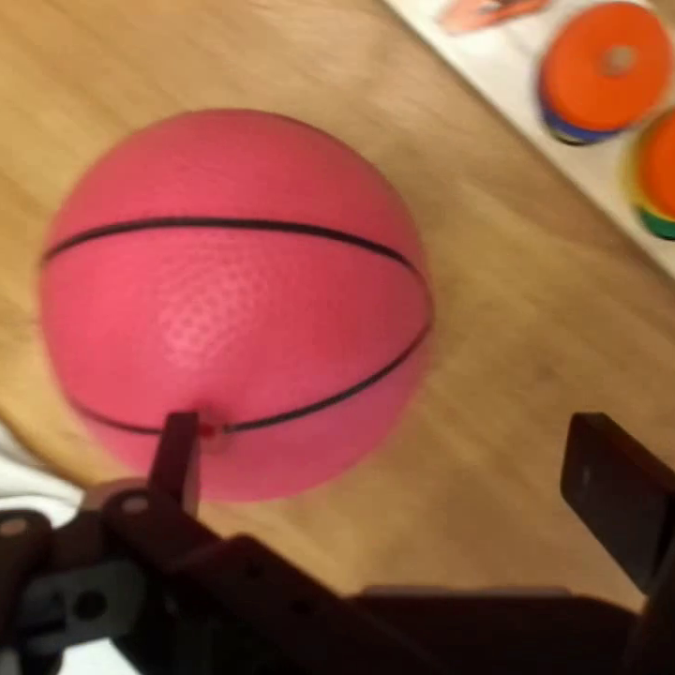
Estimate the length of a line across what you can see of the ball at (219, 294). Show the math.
Physical span: about 10.3 cm
Edges: (62, 203), (406, 403)
Span in pixels = sqrt((406 - 62)^2 + (403 - 203)^2) = 398 px
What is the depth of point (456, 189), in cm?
25.7
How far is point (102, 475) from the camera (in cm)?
31.2
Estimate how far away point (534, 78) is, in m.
0.234
